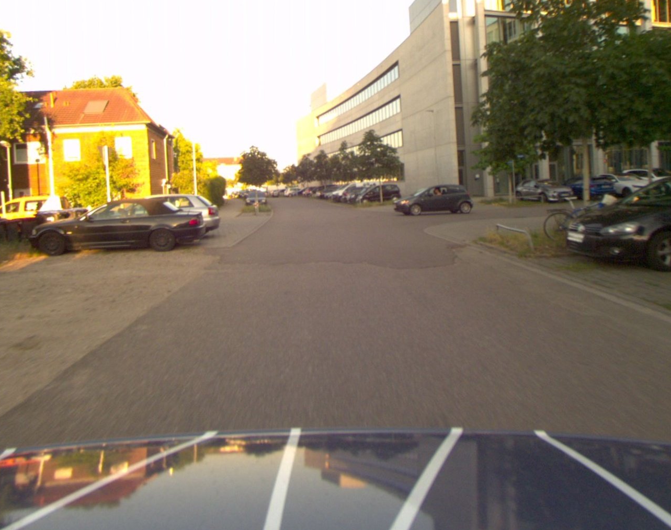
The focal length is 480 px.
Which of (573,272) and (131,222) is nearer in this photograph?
(573,272)

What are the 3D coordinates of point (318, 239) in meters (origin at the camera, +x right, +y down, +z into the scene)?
(-0.58, -0.84, 15.05)

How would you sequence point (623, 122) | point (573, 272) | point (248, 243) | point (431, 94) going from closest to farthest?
point (573, 272) < point (623, 122) < point (248, 243) < point (431, 94)

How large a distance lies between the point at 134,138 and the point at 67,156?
4.22 meters

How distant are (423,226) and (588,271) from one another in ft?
36.5

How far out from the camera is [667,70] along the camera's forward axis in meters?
8.98

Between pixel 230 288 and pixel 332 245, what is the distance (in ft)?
18.6

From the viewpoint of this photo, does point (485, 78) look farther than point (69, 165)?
No

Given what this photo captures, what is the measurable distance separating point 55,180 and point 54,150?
186cm

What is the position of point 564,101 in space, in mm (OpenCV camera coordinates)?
(4334, -3149, 9125)

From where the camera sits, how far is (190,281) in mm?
8900

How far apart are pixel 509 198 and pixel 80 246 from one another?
29.8 meters

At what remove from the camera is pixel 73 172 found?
24117 mm

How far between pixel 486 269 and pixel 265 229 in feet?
36.8

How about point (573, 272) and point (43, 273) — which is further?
point (43, 273)

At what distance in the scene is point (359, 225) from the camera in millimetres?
20313

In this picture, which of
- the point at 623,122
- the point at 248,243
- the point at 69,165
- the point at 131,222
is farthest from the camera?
the point at 69,165

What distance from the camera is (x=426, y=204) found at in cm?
2369

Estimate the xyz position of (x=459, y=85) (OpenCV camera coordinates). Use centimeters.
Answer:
(992, -1444, 3757)

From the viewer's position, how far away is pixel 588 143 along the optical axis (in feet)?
35.1

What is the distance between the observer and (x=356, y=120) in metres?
63.7

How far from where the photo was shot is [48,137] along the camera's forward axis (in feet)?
88.6

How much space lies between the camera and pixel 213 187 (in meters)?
35.6
